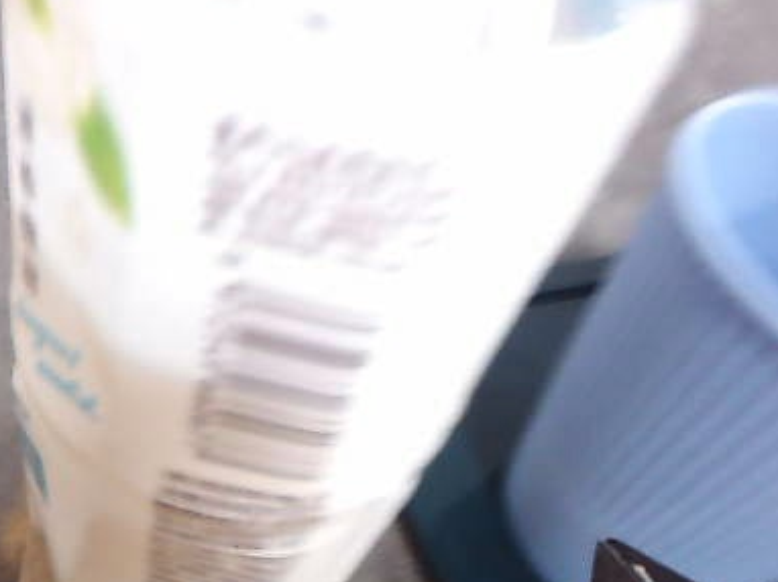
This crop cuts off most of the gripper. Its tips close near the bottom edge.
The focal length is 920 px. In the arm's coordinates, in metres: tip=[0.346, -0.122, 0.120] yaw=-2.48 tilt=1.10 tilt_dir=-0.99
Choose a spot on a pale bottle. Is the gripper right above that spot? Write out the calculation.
Pale bottle: at (259, 312)
Where the gripper would land: (261, 573)
Gap right in the image ≈ -0.008 m
Gap up in the image ≈ -0.002 m
Image right, in the arm's axes = (cos(yaw), sin(yaw)) = (cos(-2.48), sin(-2.48)) = (-0.789, -0.614)
Image up, in the arm's axes = (-sin(yaw), cos(yaw)) = (0.614, -0.789)
Move = gap right × image right + gap up × image up = -0.008 × (-0.789, -0.614) + (-0.002) × (0.614, -0.789) = (0.005, 0.006) m
Target = tip + move = (0.346, -0.122) + (0.005, 0.006) = (0.351, -0.116) m
Length of the move = √(0.005² + 0.006²) = 0.008 m
Lined up (within 0.02 m)? 0.008 < 0.02, so yes
